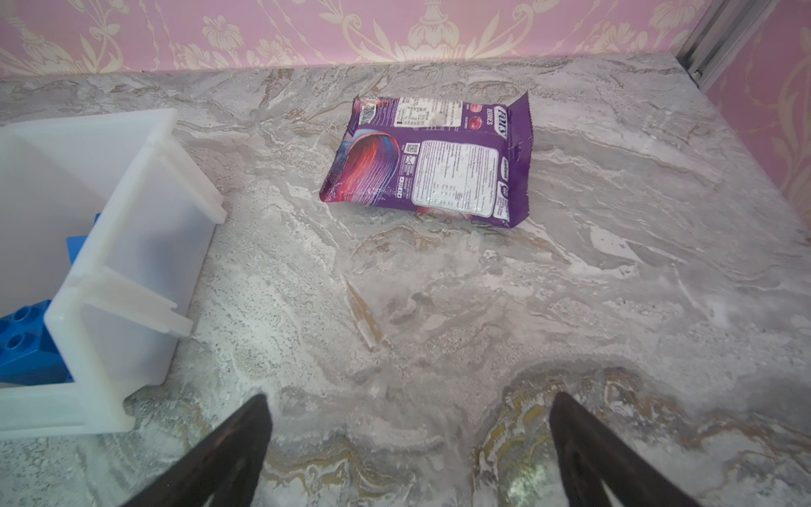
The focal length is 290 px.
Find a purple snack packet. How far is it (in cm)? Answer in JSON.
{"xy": [429, 161], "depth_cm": 22.5}
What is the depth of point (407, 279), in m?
0.208
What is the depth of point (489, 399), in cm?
16.7
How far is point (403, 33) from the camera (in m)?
0.362
